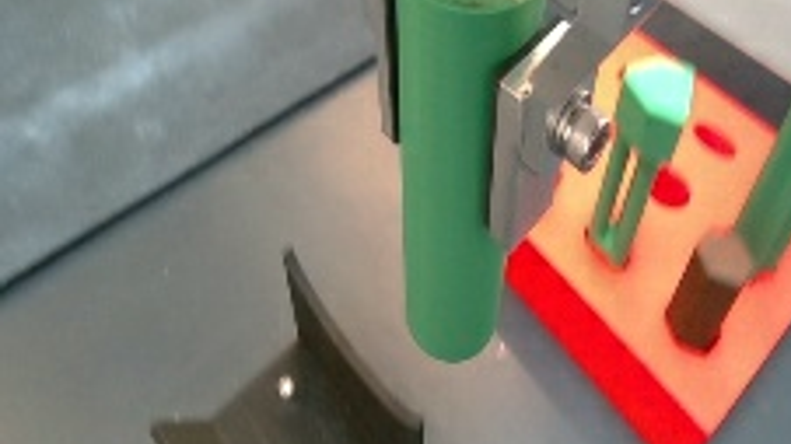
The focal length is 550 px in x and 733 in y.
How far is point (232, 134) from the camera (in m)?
0.479
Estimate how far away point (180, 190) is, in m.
0.457
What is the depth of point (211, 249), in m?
0.427
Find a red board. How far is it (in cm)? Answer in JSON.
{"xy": [610, 319], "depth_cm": 35.0}
